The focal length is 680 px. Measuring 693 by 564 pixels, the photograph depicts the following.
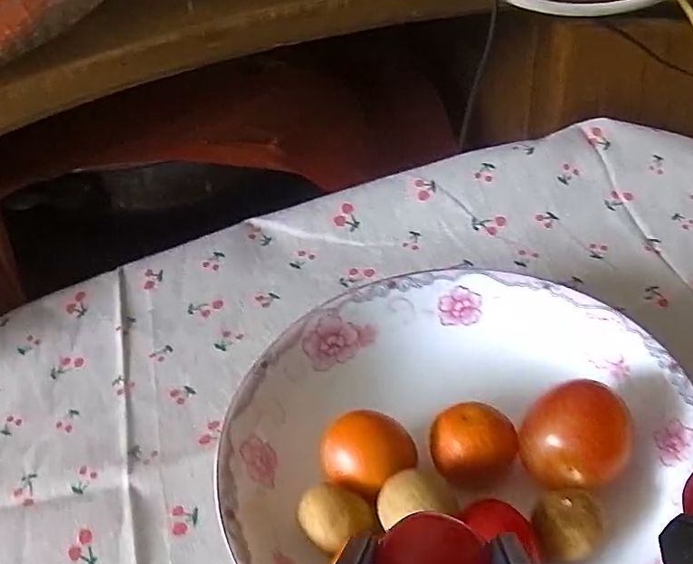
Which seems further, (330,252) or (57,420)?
(330,252)

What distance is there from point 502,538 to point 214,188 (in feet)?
1.138

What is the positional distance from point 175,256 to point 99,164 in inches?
3.28

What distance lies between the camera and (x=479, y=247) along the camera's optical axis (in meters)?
0.360

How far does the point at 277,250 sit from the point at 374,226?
0.055 meters

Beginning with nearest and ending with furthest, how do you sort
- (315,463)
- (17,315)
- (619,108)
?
1. (315,463)
2. (17,315)
3. (619,108)

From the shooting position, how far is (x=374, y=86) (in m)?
0.521

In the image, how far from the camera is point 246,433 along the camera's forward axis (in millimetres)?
248

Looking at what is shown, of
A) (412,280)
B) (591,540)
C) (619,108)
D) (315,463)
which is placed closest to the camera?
(591,540)

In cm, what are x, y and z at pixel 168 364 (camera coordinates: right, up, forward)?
(-8.7, -3.8, 32.1)

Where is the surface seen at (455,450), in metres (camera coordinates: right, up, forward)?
(0.039, -0.060, 0.234)

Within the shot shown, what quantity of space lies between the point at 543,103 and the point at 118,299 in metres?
0.283

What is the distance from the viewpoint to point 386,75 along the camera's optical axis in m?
0.540

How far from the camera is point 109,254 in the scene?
428mm

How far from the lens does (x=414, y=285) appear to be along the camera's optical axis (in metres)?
0.295

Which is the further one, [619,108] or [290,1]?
[619,108]

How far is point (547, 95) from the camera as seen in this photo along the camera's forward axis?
0.405 m

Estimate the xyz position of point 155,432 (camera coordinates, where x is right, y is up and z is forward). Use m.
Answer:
(-0.087, -0.064, 0.289)

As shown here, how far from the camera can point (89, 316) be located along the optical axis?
35.2cm

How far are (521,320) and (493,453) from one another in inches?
2.96

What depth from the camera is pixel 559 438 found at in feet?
0.718

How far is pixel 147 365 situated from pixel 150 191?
0.154 metres
